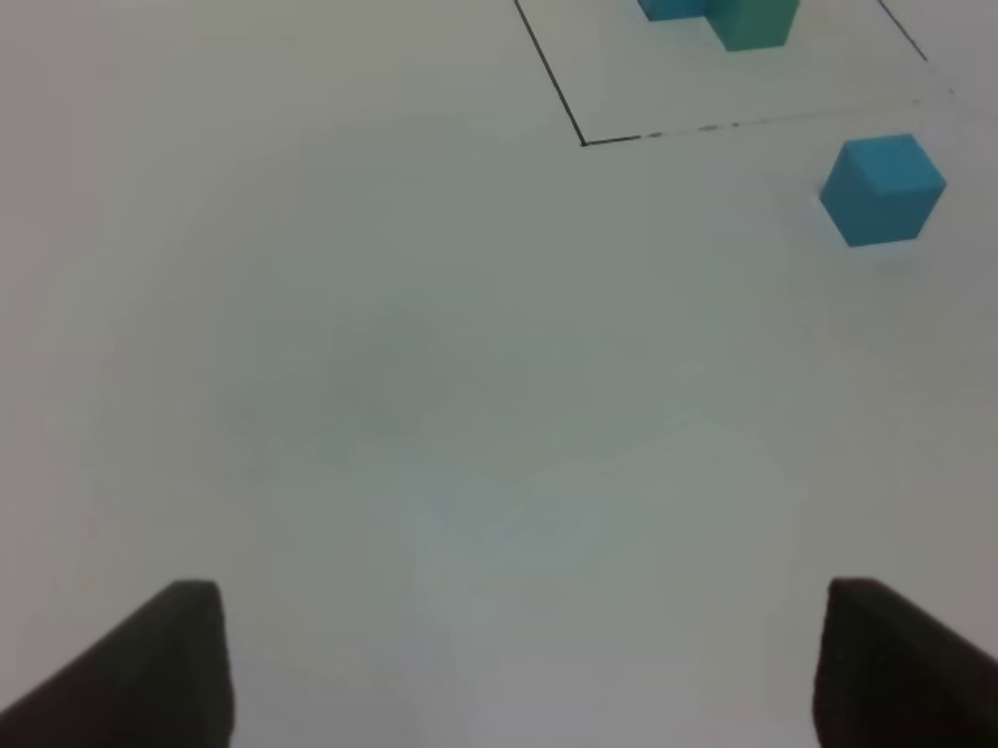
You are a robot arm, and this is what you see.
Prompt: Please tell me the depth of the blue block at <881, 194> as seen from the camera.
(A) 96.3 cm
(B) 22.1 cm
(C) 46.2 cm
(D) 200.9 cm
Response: C

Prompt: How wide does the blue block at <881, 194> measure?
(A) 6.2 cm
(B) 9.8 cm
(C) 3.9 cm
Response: A

